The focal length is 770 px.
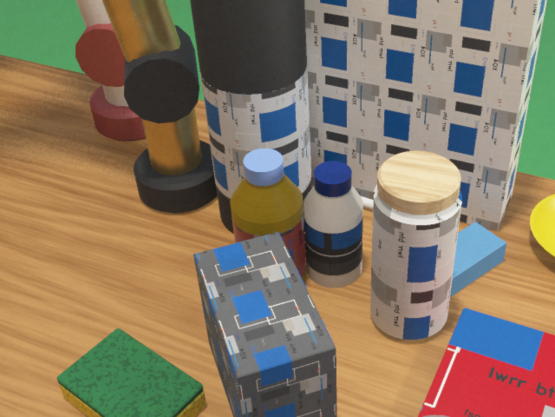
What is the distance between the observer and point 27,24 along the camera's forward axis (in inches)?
96.94

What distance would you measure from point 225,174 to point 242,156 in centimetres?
3.1

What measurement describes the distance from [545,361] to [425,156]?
17.9 cm

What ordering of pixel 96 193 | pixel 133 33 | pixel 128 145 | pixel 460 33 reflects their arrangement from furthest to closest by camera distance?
1. pixel 128 145
2. pixel 96 193
3. pixel 133 33
4. pixel 460 33

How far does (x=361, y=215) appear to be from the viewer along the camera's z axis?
0.62 m

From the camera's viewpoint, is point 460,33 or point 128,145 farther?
point 128,145

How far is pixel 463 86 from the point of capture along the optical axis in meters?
0.62

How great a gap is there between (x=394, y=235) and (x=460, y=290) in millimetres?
138

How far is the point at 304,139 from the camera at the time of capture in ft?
2.16

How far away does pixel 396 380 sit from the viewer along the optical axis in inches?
22.64

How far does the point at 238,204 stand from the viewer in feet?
1.95

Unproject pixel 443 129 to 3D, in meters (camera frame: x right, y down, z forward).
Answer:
(0.141, -0.068, 0.651)

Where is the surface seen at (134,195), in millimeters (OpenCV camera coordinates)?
(-140, -12, 763)

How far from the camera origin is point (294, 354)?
47.5 cm

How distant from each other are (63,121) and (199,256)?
15.60 inches

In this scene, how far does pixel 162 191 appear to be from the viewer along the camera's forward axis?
0.72 metres

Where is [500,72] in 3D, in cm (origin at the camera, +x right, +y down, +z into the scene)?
(17.4, -10.6, 59.5)

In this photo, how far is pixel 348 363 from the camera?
23.24 inches

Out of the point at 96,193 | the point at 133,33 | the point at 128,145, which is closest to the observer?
the point at 133,33

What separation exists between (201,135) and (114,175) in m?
0.10

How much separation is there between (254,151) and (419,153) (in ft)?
0.42
